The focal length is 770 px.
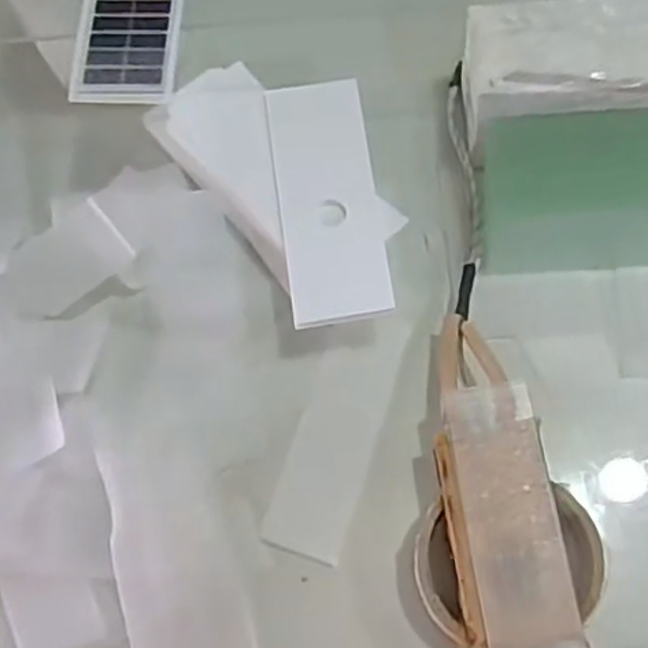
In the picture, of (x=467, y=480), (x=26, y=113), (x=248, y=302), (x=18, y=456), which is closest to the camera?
(x=467, y=480)

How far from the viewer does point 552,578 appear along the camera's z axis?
34.0 cm

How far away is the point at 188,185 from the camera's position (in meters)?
0.474

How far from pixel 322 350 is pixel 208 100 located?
15.6 centimetres

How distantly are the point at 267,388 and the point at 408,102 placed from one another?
0.201 meters

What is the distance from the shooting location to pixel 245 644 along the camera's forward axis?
0.374 m

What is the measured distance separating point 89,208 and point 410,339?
189 millimetres

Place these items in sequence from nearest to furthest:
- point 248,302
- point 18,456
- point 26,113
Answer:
point 18,456 < point 248,302 < point 26,113

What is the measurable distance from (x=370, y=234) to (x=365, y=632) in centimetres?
20.4

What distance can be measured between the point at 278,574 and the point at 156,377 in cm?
12.3

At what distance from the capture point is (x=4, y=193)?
19.11 inches

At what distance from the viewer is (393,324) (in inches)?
17.10

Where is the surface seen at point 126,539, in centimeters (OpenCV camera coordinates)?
(-9.8, 10.8, 38.9)

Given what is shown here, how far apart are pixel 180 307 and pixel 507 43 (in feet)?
0.755

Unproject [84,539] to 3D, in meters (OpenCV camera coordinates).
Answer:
(-0.118, 0.107, 0.390)

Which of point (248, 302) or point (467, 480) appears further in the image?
point (248, 302)

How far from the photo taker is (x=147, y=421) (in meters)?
0.409

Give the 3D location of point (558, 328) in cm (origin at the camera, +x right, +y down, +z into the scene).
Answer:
(12.9, 0.2, 41.3)

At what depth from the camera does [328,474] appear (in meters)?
0.405

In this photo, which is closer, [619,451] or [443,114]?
[619,451]

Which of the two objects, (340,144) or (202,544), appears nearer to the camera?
(202,544)

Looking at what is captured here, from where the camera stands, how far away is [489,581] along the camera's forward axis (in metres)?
0.342

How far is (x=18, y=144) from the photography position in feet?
1.651
